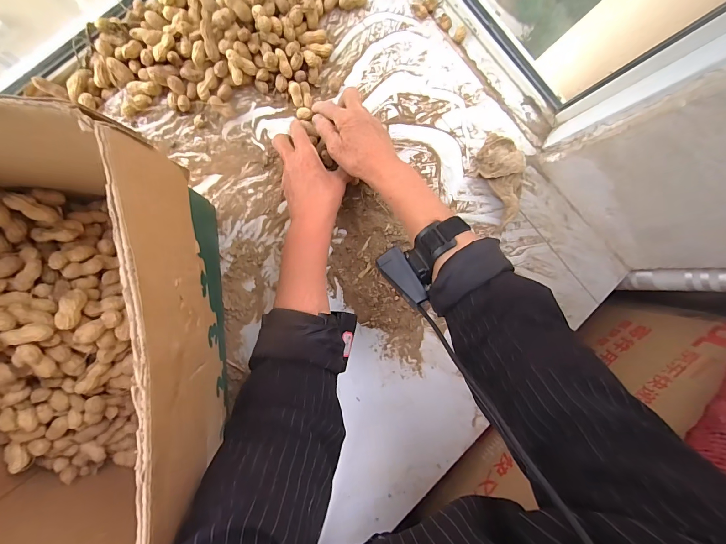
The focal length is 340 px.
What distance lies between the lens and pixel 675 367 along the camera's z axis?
44.9 cm

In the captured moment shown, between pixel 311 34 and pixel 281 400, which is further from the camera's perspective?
pixel 311 34

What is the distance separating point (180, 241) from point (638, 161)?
501mm

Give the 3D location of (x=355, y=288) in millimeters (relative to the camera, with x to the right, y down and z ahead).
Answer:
(-11, 23, 480)

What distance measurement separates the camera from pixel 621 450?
0.200 meters

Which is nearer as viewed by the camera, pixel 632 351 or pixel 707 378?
pixel 707 378

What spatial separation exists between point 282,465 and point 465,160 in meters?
0.452

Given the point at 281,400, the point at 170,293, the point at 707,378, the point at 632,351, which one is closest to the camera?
the point at 170,293

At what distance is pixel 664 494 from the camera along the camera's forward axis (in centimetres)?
18.0

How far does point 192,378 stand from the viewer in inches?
10.32

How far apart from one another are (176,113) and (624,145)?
55.1cm

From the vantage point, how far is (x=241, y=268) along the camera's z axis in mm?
458

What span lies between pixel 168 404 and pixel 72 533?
0.784ft

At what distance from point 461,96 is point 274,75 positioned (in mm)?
267

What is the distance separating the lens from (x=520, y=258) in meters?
0.524

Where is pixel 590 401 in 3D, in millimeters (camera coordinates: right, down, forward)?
(150, 85, 224)

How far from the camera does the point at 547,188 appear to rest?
52.2 centimetres

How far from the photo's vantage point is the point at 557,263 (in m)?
0.532

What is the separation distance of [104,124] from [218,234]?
0.263 m

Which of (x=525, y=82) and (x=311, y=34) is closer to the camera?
(x=311, y=34)

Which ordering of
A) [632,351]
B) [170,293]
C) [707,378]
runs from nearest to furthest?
[170,293] → [707,378] → [632,351]

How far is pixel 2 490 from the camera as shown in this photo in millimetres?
337

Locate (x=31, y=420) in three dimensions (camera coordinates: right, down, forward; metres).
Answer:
(-0.327, 0.146, 0.336)
